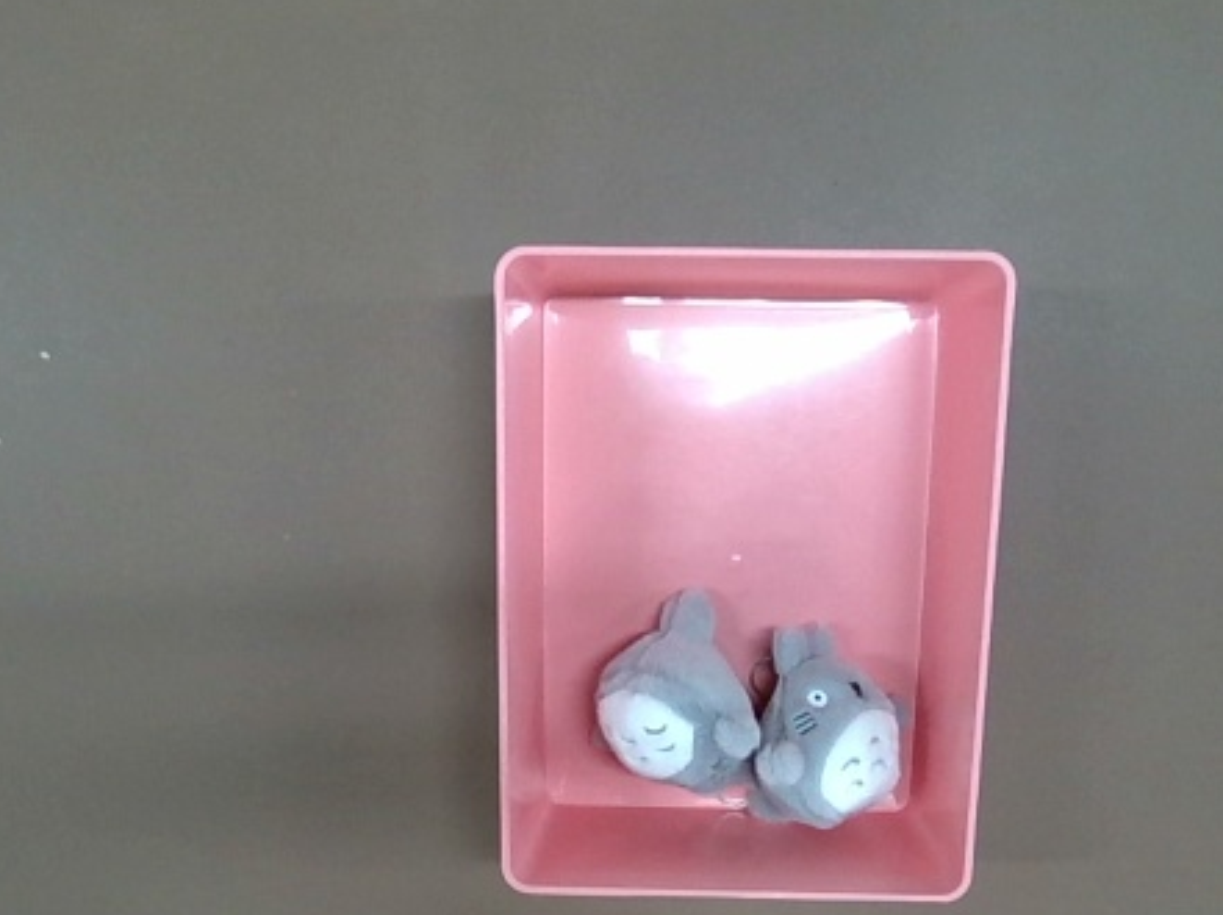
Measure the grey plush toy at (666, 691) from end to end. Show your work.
Physical size ≈ 9.3 cm
Endpoints: (643, 635), (708, 794)
Size in the image = sqrt((708 - 643)^2 + (794 - 635)^2) = 172 px
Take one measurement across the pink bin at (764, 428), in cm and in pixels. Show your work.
Physical size ≈ 32.3 cm
Endpoints: (750, 893), (756, 250)
Size in the image = sqrt((756 - 750)^2 + (893 - 250)^2) = 643 px
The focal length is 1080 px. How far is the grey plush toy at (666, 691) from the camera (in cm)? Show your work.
Distance = focal length * physical size / size in the image = 1080 * 9.3 / 172 = 58.4 cm
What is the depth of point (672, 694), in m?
0.56
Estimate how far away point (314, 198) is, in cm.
58.8
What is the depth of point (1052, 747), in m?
0.64
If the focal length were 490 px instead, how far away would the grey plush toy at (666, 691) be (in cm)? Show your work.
Distance = focal length * physical size / size in the image = 490 * 9.3 / 172 = 26.5 cm
